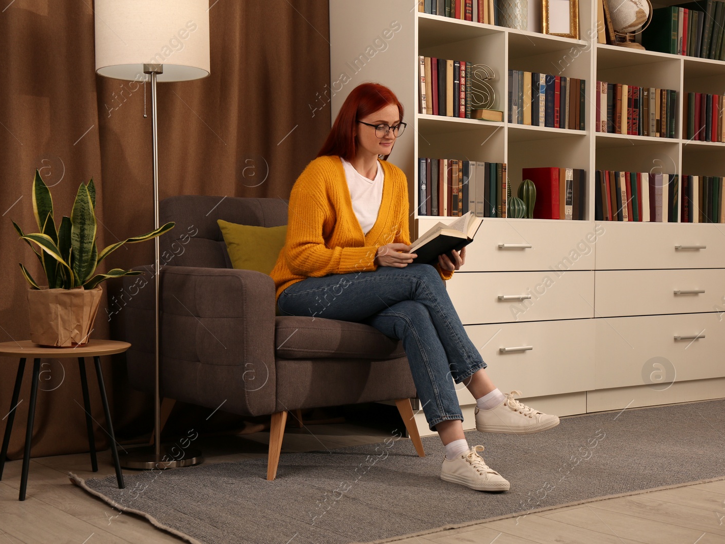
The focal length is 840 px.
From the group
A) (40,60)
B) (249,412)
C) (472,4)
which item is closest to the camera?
(249,412)

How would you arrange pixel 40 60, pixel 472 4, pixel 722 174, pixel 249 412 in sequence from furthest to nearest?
pixel 722 174
pixel 472 4
pixel 40 60
pixel 249 412

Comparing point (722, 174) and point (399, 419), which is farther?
point (722, 174)

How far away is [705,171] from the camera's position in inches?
151

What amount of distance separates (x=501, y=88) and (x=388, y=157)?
0.46 meters

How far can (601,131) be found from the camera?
10.6 feet

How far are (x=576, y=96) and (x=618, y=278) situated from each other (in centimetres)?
70

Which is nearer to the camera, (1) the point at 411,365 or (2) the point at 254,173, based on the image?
(1) the point at 411,365

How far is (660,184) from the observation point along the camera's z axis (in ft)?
11.0

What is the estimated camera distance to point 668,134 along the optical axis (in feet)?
11.2

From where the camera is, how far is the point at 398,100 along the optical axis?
8.82 ft

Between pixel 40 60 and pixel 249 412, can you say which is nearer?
pixel 249 412

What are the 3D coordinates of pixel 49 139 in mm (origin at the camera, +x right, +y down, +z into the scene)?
(-927, -392, 2480)

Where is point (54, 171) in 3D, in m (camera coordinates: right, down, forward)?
(-0.92, -0.30, 2.49)

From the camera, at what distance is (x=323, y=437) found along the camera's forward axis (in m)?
2.73

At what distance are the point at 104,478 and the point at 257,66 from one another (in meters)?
1.53

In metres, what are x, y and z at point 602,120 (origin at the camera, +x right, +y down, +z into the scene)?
(0.91, -0.58, 3.21)

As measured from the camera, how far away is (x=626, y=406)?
322cm

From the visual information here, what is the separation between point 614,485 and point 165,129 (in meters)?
1.74

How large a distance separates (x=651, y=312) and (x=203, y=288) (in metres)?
1.86

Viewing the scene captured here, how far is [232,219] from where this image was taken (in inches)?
104

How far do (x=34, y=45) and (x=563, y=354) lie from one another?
2.01m

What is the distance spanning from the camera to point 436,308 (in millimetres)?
2135
